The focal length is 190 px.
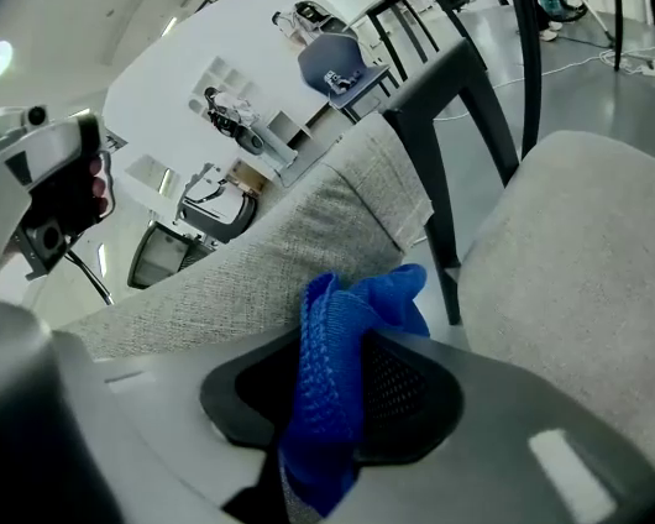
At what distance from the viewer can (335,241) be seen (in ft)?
0.391

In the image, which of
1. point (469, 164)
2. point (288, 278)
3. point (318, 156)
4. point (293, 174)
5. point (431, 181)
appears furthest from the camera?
point (293, 174)

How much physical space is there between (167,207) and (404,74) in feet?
12.451

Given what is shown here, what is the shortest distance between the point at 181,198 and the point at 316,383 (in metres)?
3.100

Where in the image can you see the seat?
(598, 288)

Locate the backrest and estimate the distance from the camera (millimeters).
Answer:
(253, 263), 96 millimeters

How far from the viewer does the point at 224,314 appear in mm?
87

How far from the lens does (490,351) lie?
15.5cm

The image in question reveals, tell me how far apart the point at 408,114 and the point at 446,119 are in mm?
1151

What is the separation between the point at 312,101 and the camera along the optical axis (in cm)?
228.2

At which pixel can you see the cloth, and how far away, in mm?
(333, 387), 80 mm

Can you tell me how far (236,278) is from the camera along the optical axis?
0.301ft

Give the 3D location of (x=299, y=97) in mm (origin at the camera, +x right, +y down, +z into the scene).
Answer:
(-462, -2471, 2193)

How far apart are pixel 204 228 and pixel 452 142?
2.984 m

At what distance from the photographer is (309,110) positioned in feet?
7.763

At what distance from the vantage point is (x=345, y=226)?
0.393 feet

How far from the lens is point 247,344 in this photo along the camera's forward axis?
7.7 cm

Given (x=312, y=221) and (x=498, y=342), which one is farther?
(x=498, y=342)

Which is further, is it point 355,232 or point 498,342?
point 498,342

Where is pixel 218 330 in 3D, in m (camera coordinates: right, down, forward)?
(-0.053, 0.034, 0.084)
